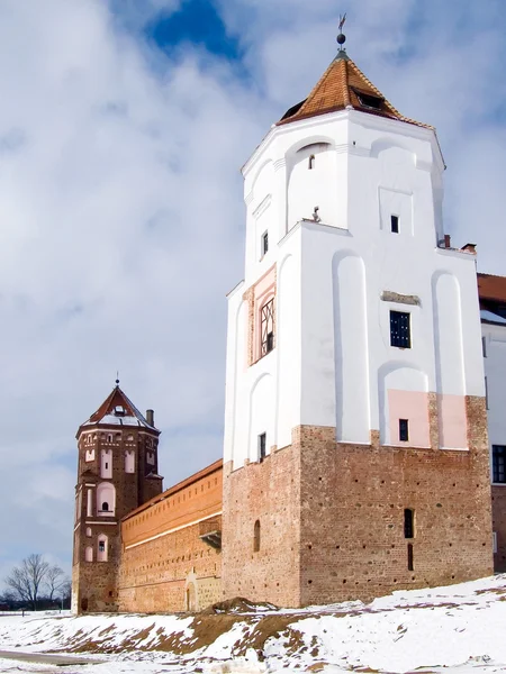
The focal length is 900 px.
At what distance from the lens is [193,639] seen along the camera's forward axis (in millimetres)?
17953

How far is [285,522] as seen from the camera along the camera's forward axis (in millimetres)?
20750

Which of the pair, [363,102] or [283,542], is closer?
[283,542]

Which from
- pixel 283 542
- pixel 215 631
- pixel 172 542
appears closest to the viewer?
pixel 215 631

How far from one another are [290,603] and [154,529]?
1793cm

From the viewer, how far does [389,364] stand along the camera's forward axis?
22.2m

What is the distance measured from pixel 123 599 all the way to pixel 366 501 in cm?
2547

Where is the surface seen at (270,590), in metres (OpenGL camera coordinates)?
(0.41, -5.96, -21.03)

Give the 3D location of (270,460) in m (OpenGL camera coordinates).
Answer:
(0.43, -3.05, -22.19)

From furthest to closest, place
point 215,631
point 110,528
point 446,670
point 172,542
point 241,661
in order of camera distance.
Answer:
1. point 110,528
2. point 172,542
3. point 215,631
4. point 241,661
5. point 446,670

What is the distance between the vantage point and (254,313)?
976 inches

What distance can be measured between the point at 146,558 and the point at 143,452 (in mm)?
11100

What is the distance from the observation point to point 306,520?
66.0ft

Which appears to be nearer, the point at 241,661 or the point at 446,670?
the point at 446,670

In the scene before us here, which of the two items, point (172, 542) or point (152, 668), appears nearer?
point (152, 668)

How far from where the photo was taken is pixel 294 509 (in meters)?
20.4

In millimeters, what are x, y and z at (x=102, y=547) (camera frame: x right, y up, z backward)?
(-7670, -10772, -45750)

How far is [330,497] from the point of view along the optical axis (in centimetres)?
2045

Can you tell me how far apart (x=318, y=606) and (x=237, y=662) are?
17.7ft

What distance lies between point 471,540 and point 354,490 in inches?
125

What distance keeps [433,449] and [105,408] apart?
31.1m

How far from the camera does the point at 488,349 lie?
25.1 meters

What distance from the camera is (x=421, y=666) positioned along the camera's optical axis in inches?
518
